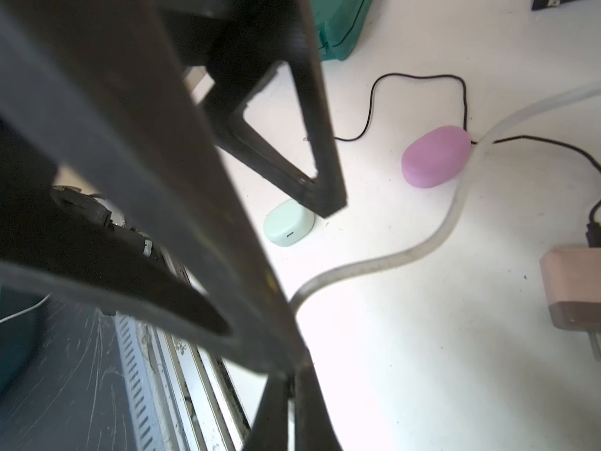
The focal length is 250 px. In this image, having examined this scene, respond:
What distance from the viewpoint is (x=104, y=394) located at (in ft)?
1.107

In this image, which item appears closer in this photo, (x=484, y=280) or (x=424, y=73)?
(x=484, y=280)

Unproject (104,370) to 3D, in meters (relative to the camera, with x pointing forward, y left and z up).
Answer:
(0.355, 0.285, -0.195)

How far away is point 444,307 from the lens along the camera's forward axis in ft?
0.690

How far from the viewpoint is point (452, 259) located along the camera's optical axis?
0.720 ft

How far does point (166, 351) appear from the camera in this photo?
1.033ft

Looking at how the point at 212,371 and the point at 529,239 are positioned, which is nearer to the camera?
the point at 529,239

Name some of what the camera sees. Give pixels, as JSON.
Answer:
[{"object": "thin black cable", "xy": [373, 90]}]

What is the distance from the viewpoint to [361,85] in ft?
1.093

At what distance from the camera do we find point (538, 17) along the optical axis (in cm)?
26.2

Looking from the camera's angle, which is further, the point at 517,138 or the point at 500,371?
the point at 517,138

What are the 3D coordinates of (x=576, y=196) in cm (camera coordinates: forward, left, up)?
(19.9, -20.6, 2.0)

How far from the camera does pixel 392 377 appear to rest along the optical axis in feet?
0.683

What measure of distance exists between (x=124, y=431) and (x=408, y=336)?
0.350 metres

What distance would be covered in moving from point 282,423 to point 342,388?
0.582 ft

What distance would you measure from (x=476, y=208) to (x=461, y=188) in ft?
0.073

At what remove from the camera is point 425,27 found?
12.70 inches

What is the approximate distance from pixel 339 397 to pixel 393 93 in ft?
1.006
